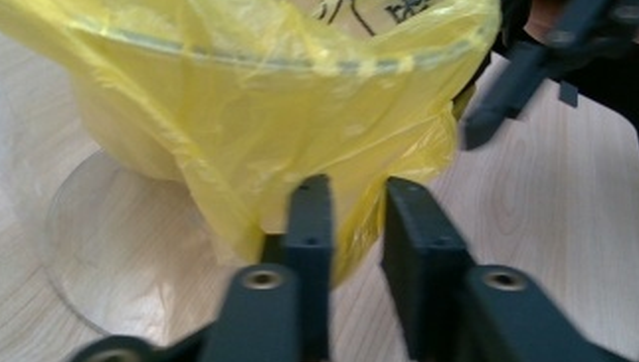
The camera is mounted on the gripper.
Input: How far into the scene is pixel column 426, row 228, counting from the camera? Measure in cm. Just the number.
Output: 8.3
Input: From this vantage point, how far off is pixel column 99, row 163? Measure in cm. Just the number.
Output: 24.3
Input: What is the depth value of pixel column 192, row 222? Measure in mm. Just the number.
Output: 234
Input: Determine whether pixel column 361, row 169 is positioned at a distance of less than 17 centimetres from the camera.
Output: yep
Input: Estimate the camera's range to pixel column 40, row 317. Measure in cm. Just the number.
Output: 18.2
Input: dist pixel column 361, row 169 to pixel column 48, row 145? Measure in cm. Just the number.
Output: 20.7
